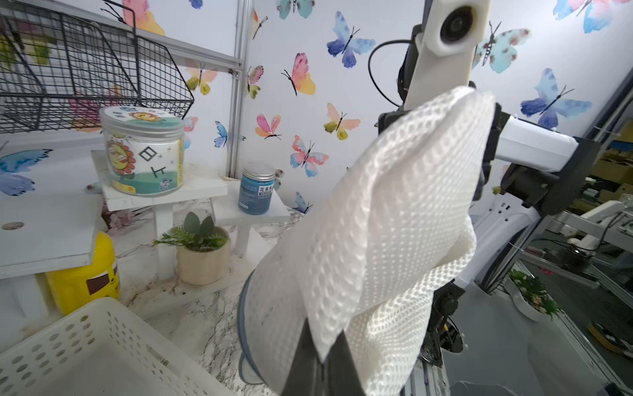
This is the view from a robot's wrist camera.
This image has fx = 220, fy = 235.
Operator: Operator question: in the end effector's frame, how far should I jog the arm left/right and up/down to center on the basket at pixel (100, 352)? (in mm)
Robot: Left: 323 mm, then down: 243 mm
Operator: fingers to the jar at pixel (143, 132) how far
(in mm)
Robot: Approx. 283 mm
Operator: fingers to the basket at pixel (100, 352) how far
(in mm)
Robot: Approx. 426 mm
